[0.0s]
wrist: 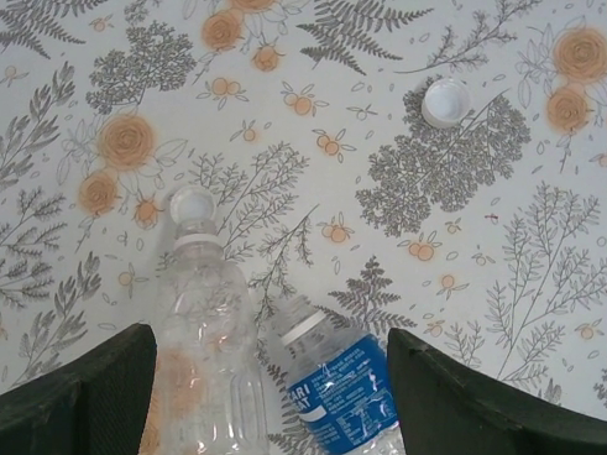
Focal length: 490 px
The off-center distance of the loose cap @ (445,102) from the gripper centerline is 12.0 centimetres right.
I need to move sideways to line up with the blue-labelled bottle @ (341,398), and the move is 4.0 centimetres right.
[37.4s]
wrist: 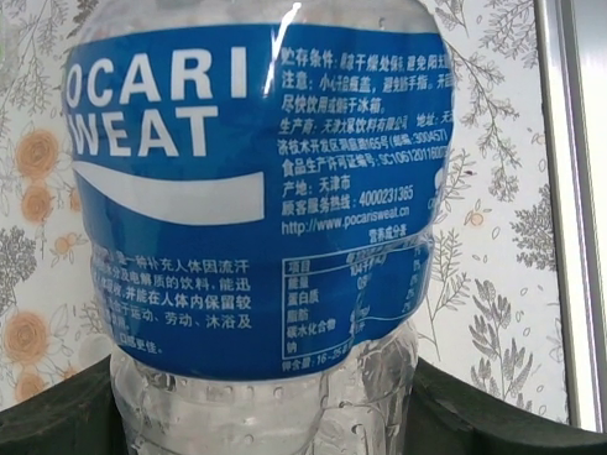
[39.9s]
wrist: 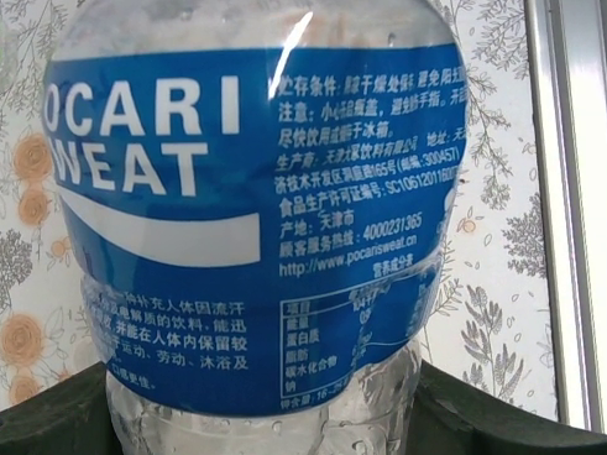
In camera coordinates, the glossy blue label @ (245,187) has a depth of 5.8 centimetres.
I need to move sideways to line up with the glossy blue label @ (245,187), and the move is 0.3 centimetres left.
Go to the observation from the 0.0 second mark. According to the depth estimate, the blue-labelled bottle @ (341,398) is 26.2 centimetres from the camera.
